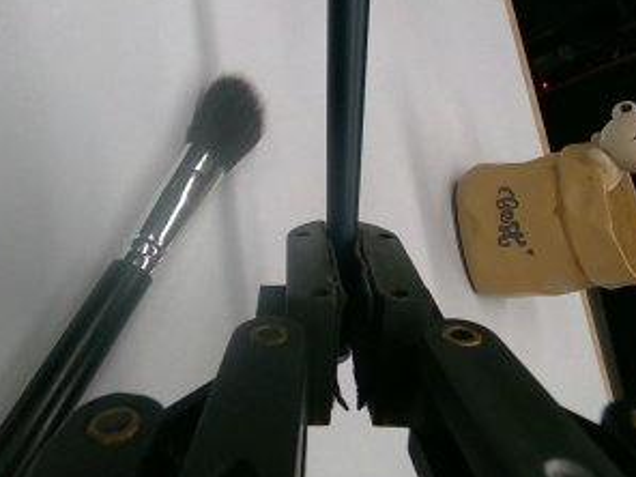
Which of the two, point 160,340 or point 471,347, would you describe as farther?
point 160,340

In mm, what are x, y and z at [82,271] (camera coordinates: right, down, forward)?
(-64, 9, 123)

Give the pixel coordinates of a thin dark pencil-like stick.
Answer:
(349, 97)

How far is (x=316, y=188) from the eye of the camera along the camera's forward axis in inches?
7.79

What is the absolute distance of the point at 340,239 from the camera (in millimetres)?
102

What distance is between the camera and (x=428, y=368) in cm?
6.9

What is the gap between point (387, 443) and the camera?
19.0cm

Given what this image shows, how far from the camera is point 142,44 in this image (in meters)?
0.153

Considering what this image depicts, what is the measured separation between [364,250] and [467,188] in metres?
0.191

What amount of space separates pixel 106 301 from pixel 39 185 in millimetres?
37

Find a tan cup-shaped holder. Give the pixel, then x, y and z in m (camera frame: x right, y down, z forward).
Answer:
(555, 228), at (0.116, -0.005, 0.233)

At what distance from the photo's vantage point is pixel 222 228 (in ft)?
0.518

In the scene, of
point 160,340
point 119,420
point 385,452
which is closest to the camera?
point 119,420

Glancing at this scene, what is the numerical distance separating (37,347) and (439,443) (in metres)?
0.096

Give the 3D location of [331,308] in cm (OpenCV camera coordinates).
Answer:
(0.2, 1.2, 8.0)

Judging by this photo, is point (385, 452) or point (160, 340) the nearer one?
point (160, 340)

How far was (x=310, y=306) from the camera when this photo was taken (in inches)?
3.13

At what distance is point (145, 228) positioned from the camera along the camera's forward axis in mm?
129

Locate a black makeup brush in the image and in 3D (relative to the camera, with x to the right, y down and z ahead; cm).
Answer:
(168, 213), at (-4.4, -0.7, 13.4)

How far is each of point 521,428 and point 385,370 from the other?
28 millimetres
